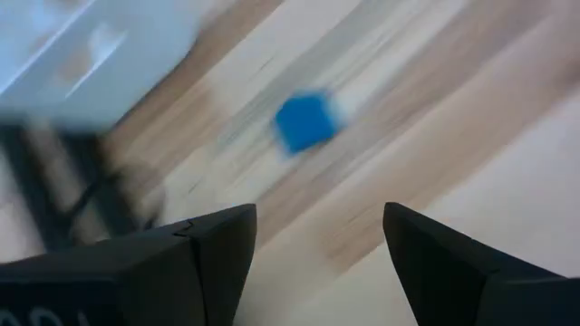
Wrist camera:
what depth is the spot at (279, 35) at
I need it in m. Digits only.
0.218
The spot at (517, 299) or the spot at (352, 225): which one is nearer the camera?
spot at (517, 299)
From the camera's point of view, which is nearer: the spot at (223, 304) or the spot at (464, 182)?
spot at (223, 304)
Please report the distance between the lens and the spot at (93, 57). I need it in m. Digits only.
0.186
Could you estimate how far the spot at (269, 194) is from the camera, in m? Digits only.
0.201
